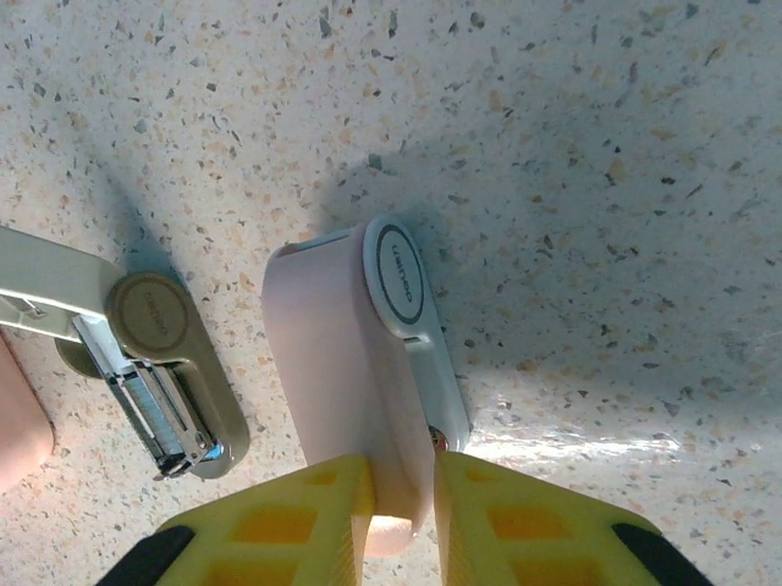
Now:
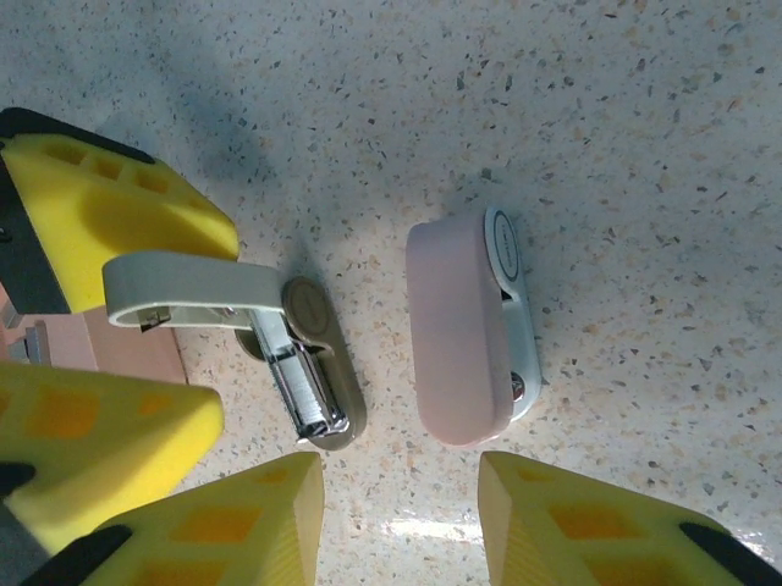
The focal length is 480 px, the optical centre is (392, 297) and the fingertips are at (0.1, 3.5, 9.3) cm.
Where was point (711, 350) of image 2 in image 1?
[679, 392]
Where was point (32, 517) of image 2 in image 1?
out of view
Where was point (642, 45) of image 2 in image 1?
out of view
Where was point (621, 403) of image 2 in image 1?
[569, 454]
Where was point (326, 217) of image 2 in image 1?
[176, 224]
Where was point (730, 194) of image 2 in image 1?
[705, 188]
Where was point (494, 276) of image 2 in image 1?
[383, 324]
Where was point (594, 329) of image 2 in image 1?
[531, 366]
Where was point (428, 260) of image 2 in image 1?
[291, 305]
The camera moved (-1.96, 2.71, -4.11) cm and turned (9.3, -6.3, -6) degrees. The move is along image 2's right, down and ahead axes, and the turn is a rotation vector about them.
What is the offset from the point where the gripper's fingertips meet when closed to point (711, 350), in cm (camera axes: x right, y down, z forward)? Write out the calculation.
Same point in image 1: (679, 392)
Lens distortion: small
With the camera's turn undone = (679, 392) rotated by (-9.3, 6.3, 6) degrees = (757, 525)
Parallax in y = 525 − 350 = 175 px
Pixels from centre = 525 − 297 = 228 px
Depth = (focal length × move down − pixels from centre × move ahead) / parallax = (480 × 2.71 − 228 × (-4.11)) / 175 = (1300.8 − (-937.08)) / 175 = 2237.88 / 175 = 12.8 cm
Right of the camera = (x − centre x) × depth / focal length = (711 − 392) × 12.8 / 480 = 8.5 cm
Down from the camera = (y − centre y) × depth / focal length = (350 − 297) × 12.8 / 480 = 1.4 cm
Offset = (right, down, depth) − fingertips = (8.5, 1.4, 12.8) − (0.1, 3.5, 9.3) = (8.4, -2.1, 3.5) cm
Between the fingers? no
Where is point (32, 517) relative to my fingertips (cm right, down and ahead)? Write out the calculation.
Same point in image 1: out of view, so can't triangulate
Depth ≈ 7.4 cm
Right of the camera = (x − centre x) × depth / focal length = (32 − 392) × 7.4 / 480 = -5.5 cm
Down from the camera = (y − centre y) × depth / focal length = (517 − 297) × 7.4 / 480 = 3.4 cm
Offset = (right, down, depth) − fingertips = (-5.5, 3.4, 7.4) − (0.1, 3.5, 9.3) = (-5.6, -0.1, -1.9) cm
Between the fingers? no
